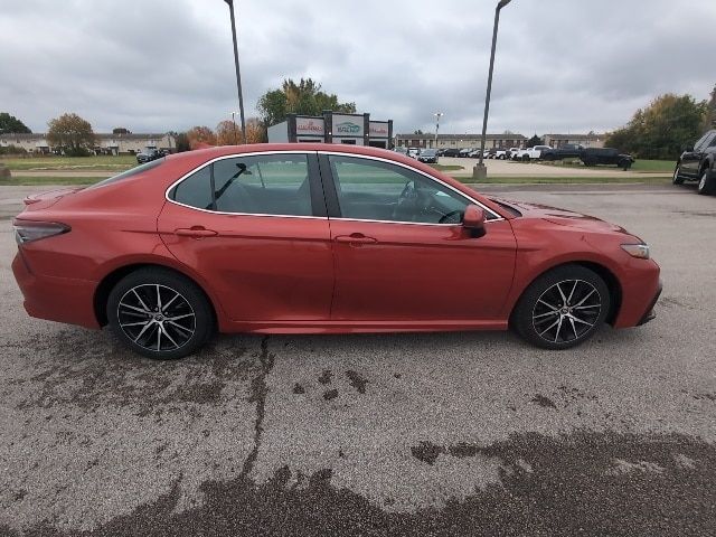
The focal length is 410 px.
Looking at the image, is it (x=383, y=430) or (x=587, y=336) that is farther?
(x=587, y=336)

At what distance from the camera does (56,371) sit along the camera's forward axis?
294cm

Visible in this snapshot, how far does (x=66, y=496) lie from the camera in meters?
1.95

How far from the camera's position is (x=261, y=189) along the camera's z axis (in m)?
3.02

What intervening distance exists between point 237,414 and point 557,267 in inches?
97.9

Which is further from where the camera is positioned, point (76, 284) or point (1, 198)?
point (1, 198)

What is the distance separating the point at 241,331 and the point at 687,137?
241 ft

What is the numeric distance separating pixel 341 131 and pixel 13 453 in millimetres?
37235

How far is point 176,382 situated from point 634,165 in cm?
4771

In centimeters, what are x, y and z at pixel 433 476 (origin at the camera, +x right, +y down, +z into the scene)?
(38, 105, 209)

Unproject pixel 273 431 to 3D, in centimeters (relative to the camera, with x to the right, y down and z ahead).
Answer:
(-49, 94, 239)

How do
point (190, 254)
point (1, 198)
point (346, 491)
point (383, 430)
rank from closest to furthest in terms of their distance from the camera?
point (346, 491) < point (383, 430) < point (190, 254) < point (1, 198)

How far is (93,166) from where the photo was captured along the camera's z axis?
3497cm

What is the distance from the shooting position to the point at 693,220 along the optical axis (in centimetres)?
884

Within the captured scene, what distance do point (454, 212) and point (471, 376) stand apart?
3.89 feet

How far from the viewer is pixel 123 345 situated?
326cm

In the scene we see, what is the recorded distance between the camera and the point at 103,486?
79.1 inches

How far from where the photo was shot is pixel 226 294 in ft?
9.68

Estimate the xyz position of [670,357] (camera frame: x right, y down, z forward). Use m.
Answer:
(2.43, 0.69, 3.22)

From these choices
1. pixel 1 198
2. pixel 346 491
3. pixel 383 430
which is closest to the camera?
pixel 346 491

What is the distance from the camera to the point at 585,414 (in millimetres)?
2564

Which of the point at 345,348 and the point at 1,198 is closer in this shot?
the point at 345,348

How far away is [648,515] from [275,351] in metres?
2.44
